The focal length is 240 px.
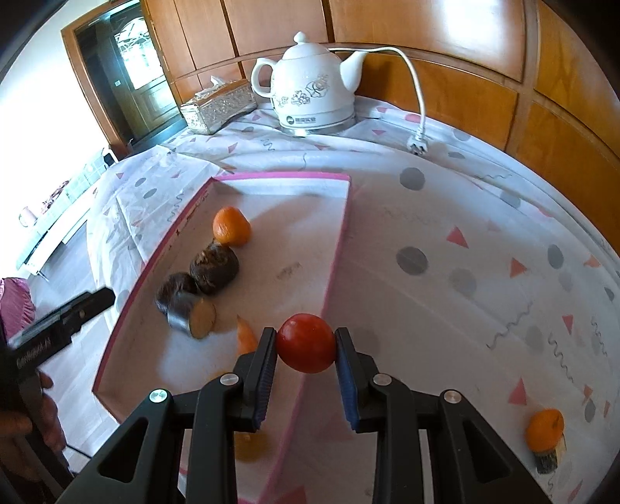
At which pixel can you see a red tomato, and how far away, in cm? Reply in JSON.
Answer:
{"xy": [306, 342], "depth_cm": 10.7}

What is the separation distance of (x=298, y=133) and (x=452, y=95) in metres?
0.288

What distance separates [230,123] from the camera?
0.491m

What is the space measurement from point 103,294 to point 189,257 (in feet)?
0.373

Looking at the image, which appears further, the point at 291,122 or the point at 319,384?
the point at 291,122

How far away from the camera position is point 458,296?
0.178 m

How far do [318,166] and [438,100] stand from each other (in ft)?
0.868

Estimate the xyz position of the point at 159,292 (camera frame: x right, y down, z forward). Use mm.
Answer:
(-137, 20, 195)

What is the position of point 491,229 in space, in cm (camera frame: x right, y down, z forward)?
(21.6, -4.8, 21.0)

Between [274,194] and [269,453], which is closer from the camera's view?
[269,453]

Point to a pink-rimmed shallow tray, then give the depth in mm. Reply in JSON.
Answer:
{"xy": [278, 177], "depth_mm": 264}

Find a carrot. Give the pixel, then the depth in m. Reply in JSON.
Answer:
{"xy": [245, 337], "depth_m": 0.171}

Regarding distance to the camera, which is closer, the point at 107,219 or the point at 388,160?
the point at 388,160

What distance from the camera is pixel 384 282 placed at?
0.195 m

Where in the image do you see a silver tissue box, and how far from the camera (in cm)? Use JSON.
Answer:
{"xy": [219, 107], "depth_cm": 45.4}

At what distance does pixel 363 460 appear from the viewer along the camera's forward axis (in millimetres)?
122

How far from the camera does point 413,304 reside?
18.2cm

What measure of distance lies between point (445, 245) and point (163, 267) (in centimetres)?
29.9

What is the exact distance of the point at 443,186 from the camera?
0.236 metres

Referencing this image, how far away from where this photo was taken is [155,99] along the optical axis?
256.4 centimetres

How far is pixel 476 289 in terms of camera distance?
17.9 centimetres

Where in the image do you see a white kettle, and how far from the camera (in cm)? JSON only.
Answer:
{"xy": [313, 89], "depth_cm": 29.9}
